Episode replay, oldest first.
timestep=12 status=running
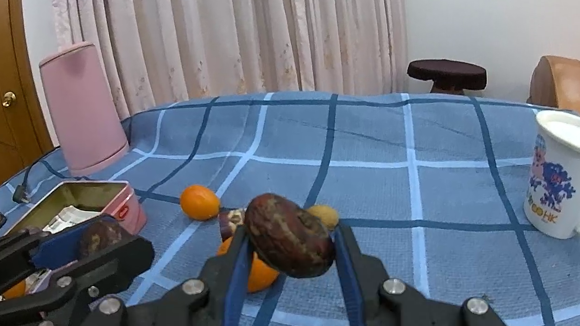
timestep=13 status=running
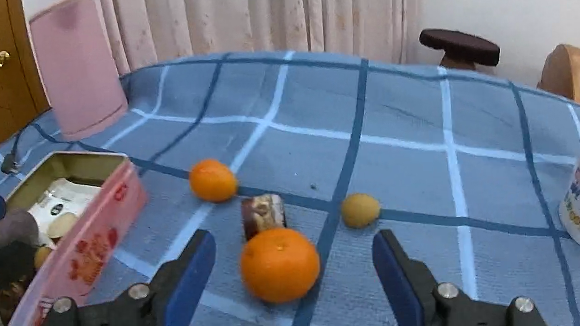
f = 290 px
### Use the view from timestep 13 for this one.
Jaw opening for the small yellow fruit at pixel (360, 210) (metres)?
about 0.029 metres

